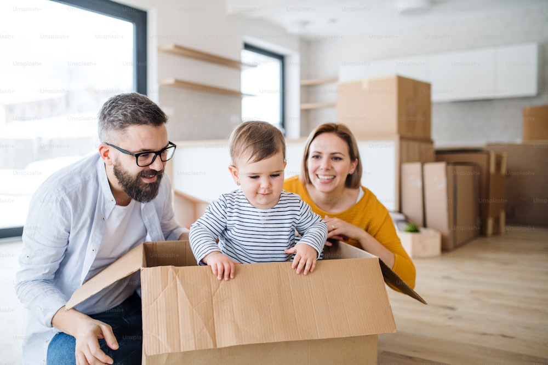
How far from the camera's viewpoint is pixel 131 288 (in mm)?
1487

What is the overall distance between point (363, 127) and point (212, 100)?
228cm

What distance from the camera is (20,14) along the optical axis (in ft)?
13.0

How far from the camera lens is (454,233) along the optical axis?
364 centimetres

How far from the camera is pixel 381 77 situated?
12.0 ft

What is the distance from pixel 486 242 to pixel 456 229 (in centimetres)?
42

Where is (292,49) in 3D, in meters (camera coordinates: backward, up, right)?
(-7.00, 2.01, 0.28)

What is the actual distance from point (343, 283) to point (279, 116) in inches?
252

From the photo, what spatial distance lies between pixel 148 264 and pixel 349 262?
60 centimetres

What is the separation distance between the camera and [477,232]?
4188 mm

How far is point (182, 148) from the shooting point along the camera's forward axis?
180 inches

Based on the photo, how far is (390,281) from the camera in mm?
1271

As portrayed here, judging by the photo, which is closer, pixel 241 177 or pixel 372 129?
pixel 241 177

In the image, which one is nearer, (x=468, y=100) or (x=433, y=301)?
(x=433, y=301)

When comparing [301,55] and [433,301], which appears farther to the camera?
[301,55]

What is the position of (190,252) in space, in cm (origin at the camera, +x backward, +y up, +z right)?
(-139, -21, -25)

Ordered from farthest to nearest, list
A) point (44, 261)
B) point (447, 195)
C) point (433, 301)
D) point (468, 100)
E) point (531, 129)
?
point (468, 100), point (531, 129), point (447, 195), point (433, 301), point (44, 261)

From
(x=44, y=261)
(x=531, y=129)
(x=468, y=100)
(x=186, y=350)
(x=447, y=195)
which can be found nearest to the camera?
(x=186, y=350)

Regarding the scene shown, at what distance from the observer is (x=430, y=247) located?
11.1 feet

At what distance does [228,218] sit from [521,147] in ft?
14.4

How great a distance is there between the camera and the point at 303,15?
232 inches

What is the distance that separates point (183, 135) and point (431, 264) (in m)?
3.00

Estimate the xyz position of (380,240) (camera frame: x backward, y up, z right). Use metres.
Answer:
(-1.75, -0.22, 0.40)
